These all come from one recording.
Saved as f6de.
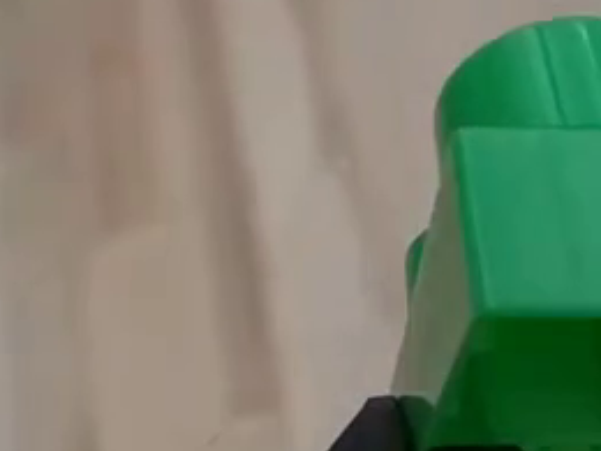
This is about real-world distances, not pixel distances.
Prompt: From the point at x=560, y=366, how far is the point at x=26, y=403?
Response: around 32.9 centimeters

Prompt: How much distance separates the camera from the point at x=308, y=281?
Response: around 31.3 centimeters

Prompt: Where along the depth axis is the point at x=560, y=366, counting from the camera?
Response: around 6.8 centimeters

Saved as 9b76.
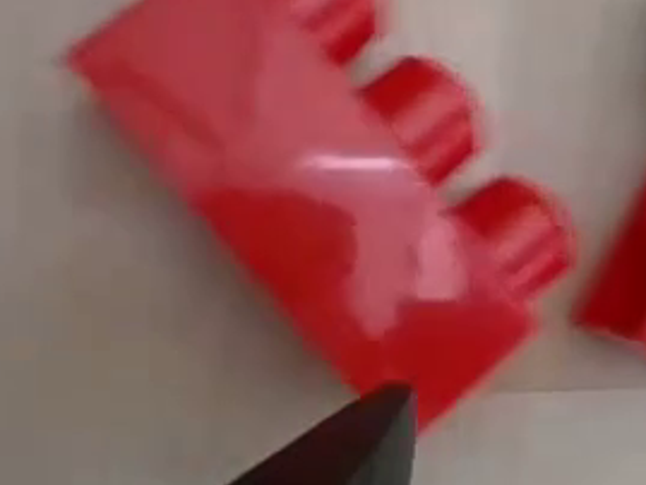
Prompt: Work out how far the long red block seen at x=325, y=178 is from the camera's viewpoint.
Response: around 15.1 centimeters

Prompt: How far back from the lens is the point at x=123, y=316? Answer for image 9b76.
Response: around 18.0 centimeters

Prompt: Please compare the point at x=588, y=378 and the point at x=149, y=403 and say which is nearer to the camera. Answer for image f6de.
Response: the point at x=588, y=378

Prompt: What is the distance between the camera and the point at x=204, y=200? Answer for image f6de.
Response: around 34.8 centimeters

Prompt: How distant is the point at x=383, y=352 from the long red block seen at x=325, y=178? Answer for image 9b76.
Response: around 3.5 centimeters

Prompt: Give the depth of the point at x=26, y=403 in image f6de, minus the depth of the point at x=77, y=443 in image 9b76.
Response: 17.1 centimeters

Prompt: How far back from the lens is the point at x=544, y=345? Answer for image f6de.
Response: around 6.5 centimeters

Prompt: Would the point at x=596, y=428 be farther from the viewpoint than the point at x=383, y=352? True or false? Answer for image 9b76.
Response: true

